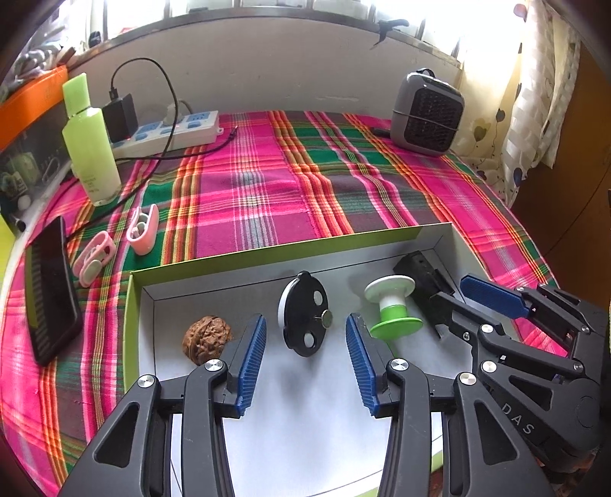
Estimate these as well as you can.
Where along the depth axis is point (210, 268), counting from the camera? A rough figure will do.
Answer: 13 cm.
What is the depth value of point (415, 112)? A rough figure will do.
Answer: 27 cm.
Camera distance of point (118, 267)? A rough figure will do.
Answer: 15 cm.
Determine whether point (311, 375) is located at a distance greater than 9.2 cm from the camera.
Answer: Yes.
